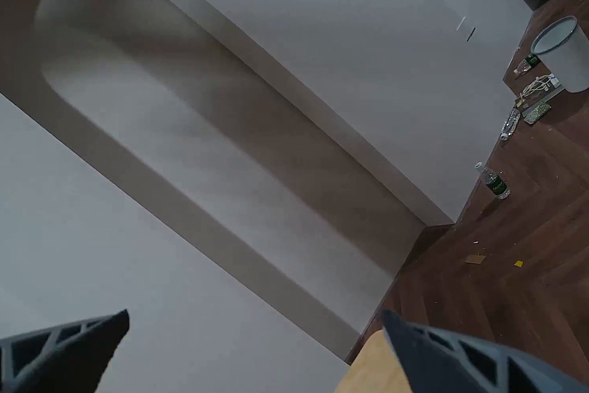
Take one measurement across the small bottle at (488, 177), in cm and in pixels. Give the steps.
True span ~ 18.4 cm
Opposite edges: (476, 164), (507, 196)
Span in the image = sqrt((507 - 476)**2 + (196 - 164)**2) = 45 px
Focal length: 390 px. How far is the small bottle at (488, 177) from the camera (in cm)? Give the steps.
Depth = focal length * true span / span in the image = 390 * 18.4 / 45 = 159.5 cm
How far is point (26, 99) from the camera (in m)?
1.425
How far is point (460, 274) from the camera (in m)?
1.442
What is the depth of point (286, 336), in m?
1.418
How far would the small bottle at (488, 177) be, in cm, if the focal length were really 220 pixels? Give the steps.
Depth = focal length * true span / span in the image = 220 * 18.4 / 45 = 90.0 cm
